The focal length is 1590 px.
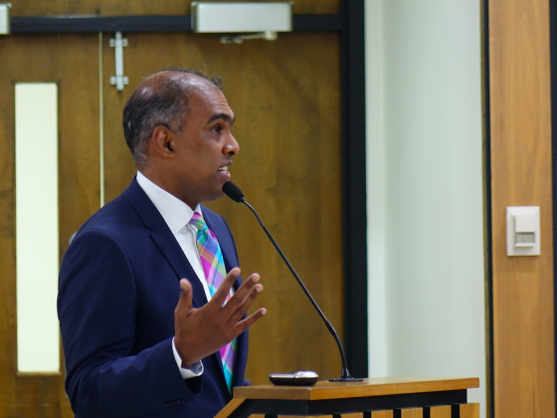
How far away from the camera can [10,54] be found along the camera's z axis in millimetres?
6286

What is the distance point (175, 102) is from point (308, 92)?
3.23 meters

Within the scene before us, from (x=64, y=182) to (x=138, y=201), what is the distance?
315cm

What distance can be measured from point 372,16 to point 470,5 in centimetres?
157

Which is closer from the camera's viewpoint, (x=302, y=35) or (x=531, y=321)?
(x=531, y=321)

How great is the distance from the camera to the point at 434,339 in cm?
536

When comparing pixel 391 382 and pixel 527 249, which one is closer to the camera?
pixel 391 382

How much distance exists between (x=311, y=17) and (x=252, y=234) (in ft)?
2.97

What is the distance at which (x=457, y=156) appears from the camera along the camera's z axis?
5.06 meters

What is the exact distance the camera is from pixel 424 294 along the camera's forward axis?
18.1 ft

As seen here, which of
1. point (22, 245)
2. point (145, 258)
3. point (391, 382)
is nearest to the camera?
point (391, 382)

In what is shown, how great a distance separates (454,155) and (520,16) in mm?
547

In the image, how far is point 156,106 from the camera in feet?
10.8

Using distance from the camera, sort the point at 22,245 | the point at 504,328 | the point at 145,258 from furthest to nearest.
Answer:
the point at 22,245
the point at 504,328
the point at 145,258

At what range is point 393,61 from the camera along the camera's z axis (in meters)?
6.14

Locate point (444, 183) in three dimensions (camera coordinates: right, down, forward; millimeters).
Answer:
(545, -84, 5235)

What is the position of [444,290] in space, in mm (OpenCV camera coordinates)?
(546, 267, 5238)

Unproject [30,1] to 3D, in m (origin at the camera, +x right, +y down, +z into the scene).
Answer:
(-0.98, -0.82, 6.30)

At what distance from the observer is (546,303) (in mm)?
4719

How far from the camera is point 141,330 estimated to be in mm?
2938

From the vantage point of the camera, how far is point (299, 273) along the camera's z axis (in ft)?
21.2

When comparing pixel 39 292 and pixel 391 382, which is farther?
pixel 39 292

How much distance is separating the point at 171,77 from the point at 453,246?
1.99m
